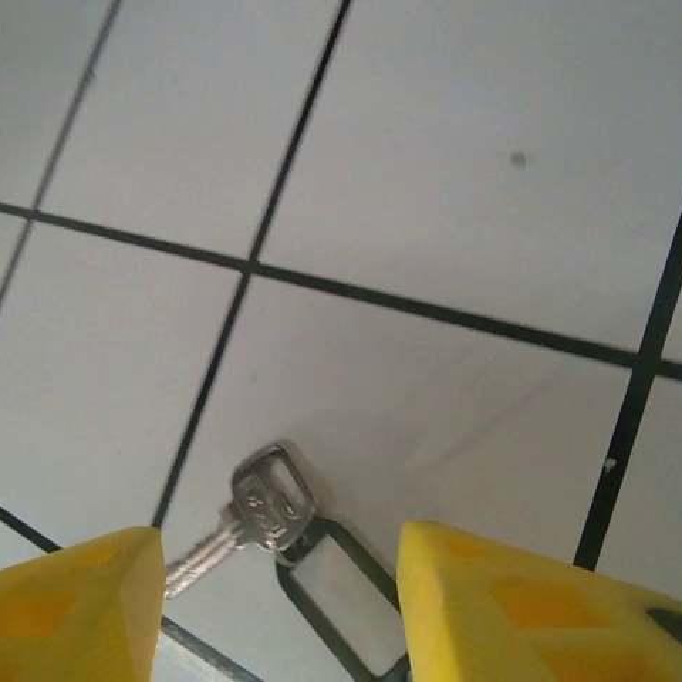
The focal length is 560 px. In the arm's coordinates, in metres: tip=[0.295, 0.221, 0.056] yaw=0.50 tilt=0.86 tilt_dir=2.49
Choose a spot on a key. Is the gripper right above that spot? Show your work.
Key: pixel (273, 505)
Going straight down, the gripper lands at: (362, 542)
Offset right in the image ≈ -0.023 m
Offset up in the image ≈ 0.009 m
Image right, in the arm's axes = (cos(yaw), sin(yaw)) = (cos(0.50), sin(0.50)) = (0.878, 0.479)
Image up, in the arm's axes = (-sin(yaw), cos(yaw)) = (-0.479, 0.878)
Move = offset right × image right + offset up × image up = -0.023 × (0.878, 0.479) + 0.009 × (-0.479, 0.878) = (-0.025, -0.003) m
New position = tip + move = (0.295, 0.221) + (-0.025, -0.003) = (0.270, 0.218) m
Length of the move = √((-0.025)² + (-0.003)²) = 0.025 m
Lined up (within 0.02 m)? 0.025 ≥ 0.02, so no
